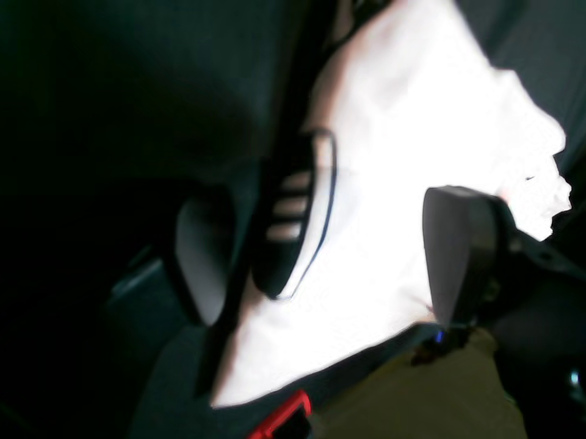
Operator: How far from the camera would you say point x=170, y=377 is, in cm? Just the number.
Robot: 15.9
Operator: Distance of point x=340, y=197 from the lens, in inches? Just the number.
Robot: 5.3
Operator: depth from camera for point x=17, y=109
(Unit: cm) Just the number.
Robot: 8.8
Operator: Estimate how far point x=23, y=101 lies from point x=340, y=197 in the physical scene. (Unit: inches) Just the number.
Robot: 3.8
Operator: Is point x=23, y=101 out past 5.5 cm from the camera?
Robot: yes
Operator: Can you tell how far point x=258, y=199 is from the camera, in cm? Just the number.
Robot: 14.0
